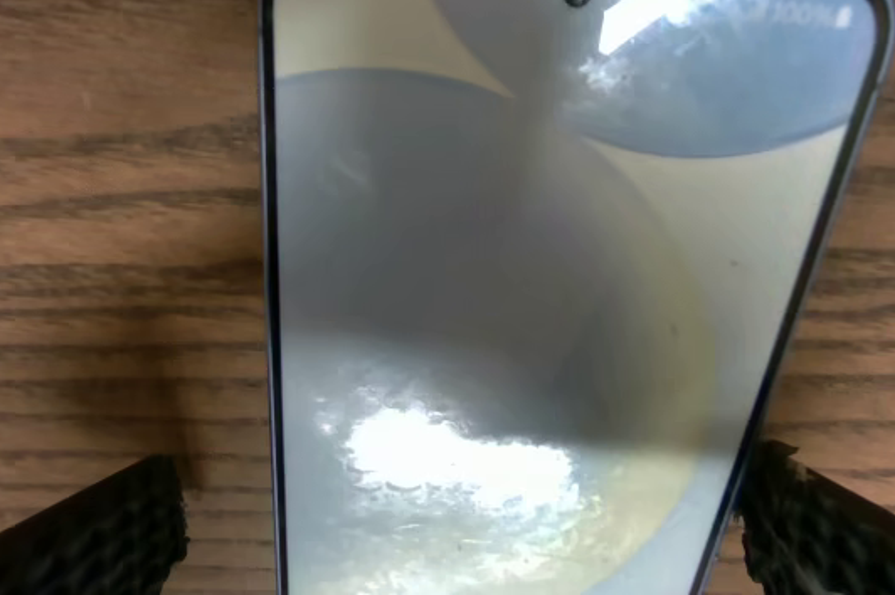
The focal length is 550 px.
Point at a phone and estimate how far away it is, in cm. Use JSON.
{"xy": [559, 157], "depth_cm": 7.3}
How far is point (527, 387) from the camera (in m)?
0.09
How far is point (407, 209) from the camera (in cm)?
7.7
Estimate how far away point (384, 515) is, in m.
0.10
